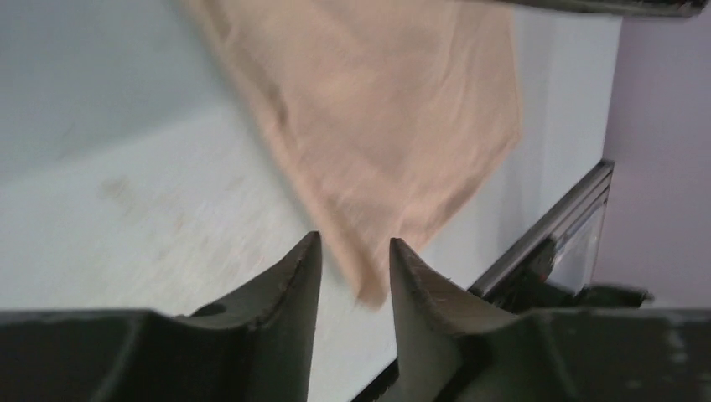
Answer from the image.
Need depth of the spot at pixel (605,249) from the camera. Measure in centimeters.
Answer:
About 70.6 centimeters.
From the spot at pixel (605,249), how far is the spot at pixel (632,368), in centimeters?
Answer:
It's about 82.4 centimeters.
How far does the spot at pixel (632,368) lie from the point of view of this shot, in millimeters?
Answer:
Looks like 31 millimeters.
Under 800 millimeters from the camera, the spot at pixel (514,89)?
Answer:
yes
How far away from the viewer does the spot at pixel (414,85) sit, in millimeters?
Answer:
Maybe 260 millimeters.
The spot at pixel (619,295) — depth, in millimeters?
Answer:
The camera is 401 millimeters from the spot at pixel (619,295).
